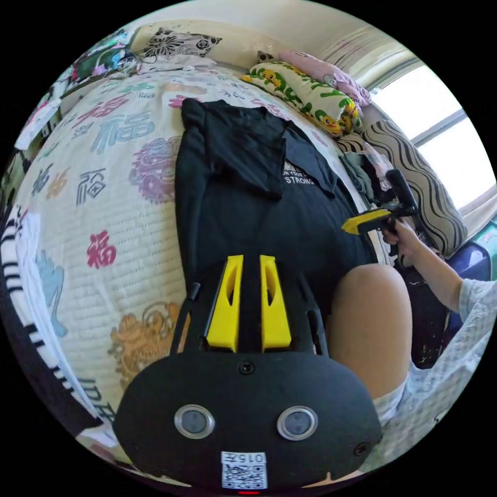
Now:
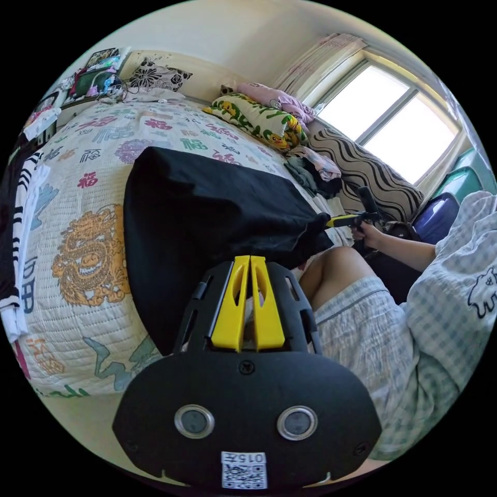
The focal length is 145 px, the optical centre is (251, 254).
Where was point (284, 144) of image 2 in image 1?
[338, 128]
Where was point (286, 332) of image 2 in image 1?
on the gripper
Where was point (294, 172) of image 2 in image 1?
[351, 171]
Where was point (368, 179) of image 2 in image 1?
[423, 197]
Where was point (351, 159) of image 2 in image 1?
[410, 167]
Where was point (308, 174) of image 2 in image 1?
[367, 178]
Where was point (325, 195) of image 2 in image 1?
[379, 205]
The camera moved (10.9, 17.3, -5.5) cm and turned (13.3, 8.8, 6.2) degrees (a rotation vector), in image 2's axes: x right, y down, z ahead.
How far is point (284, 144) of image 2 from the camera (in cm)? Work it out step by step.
Same point in image 1: (338, 128)
Lens distortion: too large to triangulate
Estimated depth ≈ 97.2 cm
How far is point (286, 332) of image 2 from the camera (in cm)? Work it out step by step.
Same point in image 1: it moves with the camera, so can't triangulate
Estimated depth ≈ 6.4 cm
